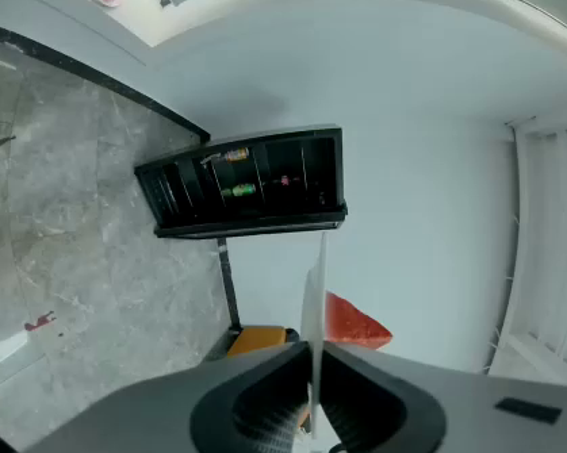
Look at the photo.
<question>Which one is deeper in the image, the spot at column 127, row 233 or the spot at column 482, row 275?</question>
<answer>Looks like the spot at column 482, row 275.</answer>
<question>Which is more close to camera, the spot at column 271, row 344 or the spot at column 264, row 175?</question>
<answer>The nearer one is the spot at column 264, row 175.</answer>
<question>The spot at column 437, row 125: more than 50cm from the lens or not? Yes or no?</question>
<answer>Yes.</answer>
